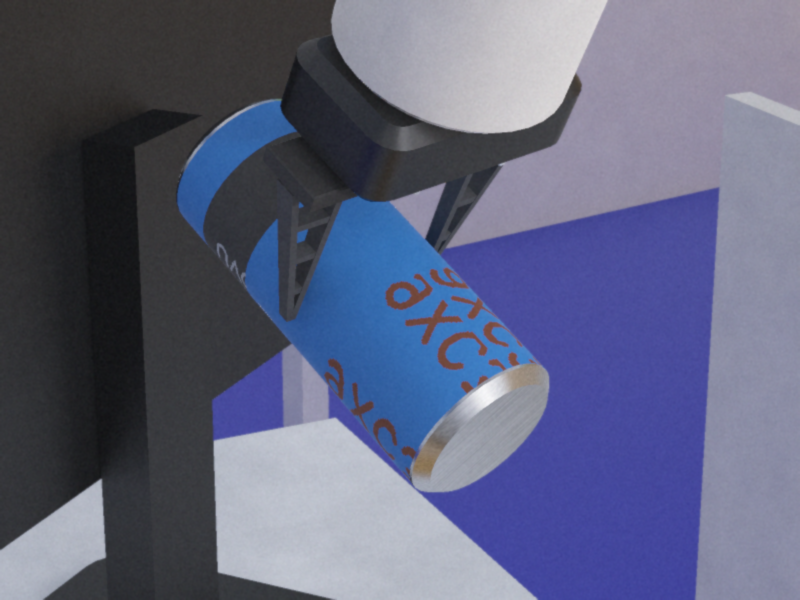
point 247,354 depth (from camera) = 100.3 cm
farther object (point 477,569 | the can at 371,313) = Point 477,569
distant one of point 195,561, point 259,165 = Point 195,561
